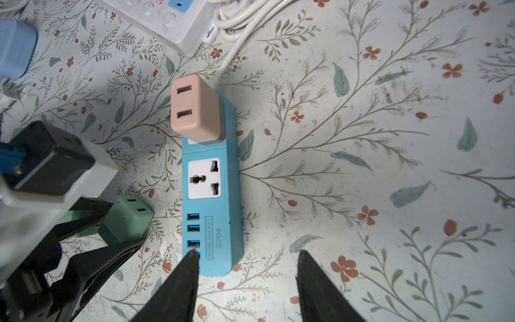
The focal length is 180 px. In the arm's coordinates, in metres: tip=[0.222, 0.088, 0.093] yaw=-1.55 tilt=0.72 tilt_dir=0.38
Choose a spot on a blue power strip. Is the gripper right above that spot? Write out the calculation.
Blue power strip: pixel (231, 195)
Going straight down, the gripper lands at: (272, 230)
Error right in the image ≈ -0.032 m
Error up in the image ≈ 0.032 m
Image right, in the arm's axes = (cos(yaw), sin(yaw)) = (cos(-1.55), sin(-1.55)) = (0.021, -1.000)
Image up, in the arm's axes = (-sin(yaw), cos(yaw)) = (1.000, 0.021)
Move = error right × image right + error up × image up = -0.032 × (0.021, -1.000) + 0.032 × (1.000, 0.021) = (0.031, 0.033) m
Target = tip + move = (0.222, 0.088) + (0.031, 0.033) = (0.253, 0.121) m
Length of the move = √(0.031² + 0.033²) = 0.045 m
Lined up (within 0.02 m)? 0.045 ≥ 0.02, so no
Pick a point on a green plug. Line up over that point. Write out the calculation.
Green plug: pixel (127, 220)
Going straight down, the gripper lands at: (272, 230)
Error right in the image ≈ -0.151 m
Error up in the image ≈ 0.008 m
Image right, in the arm's axes = (cos(yaw), sin(yaw)) = (cos(-1.55), sin(-1.55)) = (0.021, -1.000)
Image up, in the arm's axes = (-sin(yaw), cos(yaw)) = (1.000, 0.021)
Move = error right × image right + error up × image up = -0.151 × (0.021, -1.000) + 0.008 × (1.000, 0.021) = (0.005, 0.151) m
Target = tip + move = (0.222, 0.088) + (0.005, 0.151) = (0.227, 0.239) m
Length of the move = √(0.005² + 0.151²) = 0.151 m
Lined up before moving (within 0.02 m)? 0.151 ≥ 0.02, so no
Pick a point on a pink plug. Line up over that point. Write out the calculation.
Pink plug: pixel (195, 109)
Going straight down, the gripper lands at: (272, 230)
Error right in the image ≈ -0.039 m
Error up in the image ≈ 0.089 m
Image right, in the arm's axes = (cos(yaw), sin(yaw)) = (cos(-1.55), sin(-1.55)) = (0.021, -1.000)
Image up, in the arm's axes = (-sin(yaw), cos(yaw)) = (1.000, 0.021)
Move = error right × image right + error up × image up = -0.039 × (0.021, -1.000) + 0.089 × (1.000, 0.021) = (0.088, 0.041) m
Target = tip + move = (0.222, 0.088) + (0.088, 0.041) = (0.310, 0.129) m
Length of the move = √(0.088² + 0.041²) = 0.097 m
Lined up before moving (within 0.02 m)? 0.097 ≥ 0.02, so no
